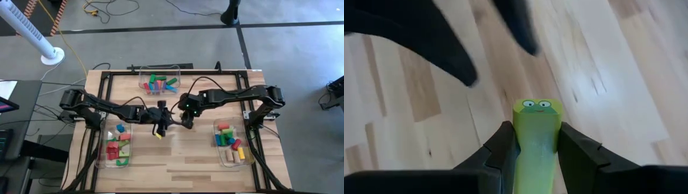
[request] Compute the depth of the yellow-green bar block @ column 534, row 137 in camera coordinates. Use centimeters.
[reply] 9.4 cm
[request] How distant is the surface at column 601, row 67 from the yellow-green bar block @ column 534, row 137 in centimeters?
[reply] 17.8 cm
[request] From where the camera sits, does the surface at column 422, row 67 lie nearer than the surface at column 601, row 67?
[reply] no
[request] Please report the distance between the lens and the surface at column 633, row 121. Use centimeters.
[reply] 21.9 cm
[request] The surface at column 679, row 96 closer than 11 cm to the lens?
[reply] no
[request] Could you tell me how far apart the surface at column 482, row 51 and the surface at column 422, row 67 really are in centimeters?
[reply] 9.8 cm
